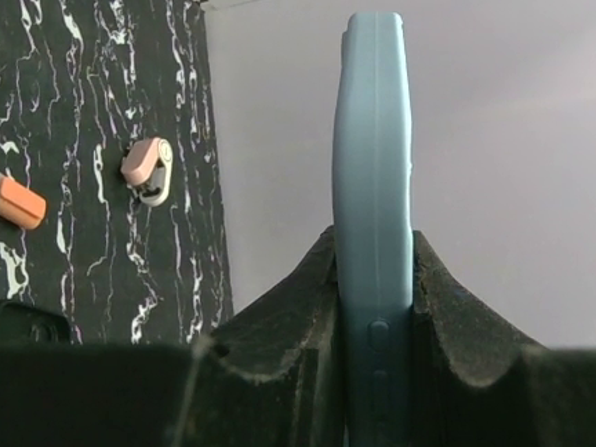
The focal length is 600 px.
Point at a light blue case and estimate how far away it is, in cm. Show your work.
Pixel: (373, 109)
Edge pixels: (337, 255), (412, 254)
Apparent size = sqrt((412 - 337)^2 + (255 - 254)^2) = 75 px
Real size ≈ 1.2 cm
Depth = focal length * real size / apparent size = 600 * 1.2 / 75 = 9.6 cm
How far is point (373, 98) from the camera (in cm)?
9.9
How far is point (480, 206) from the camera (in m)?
0.793
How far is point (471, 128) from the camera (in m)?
0.815
